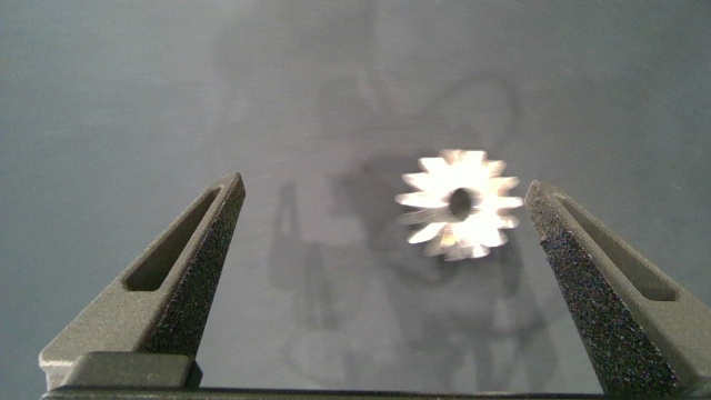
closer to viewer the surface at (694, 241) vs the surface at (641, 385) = surface at (641, 385)
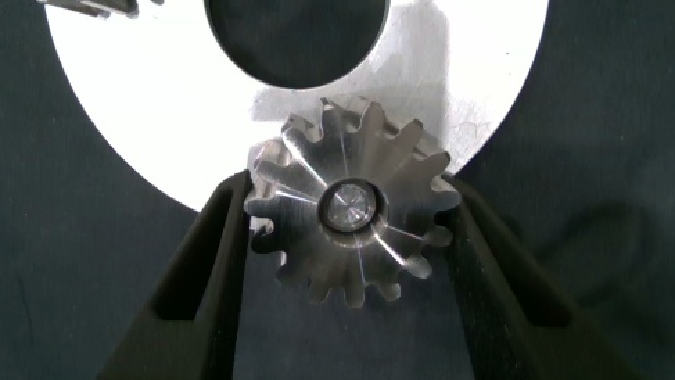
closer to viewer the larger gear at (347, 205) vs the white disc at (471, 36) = larger gear
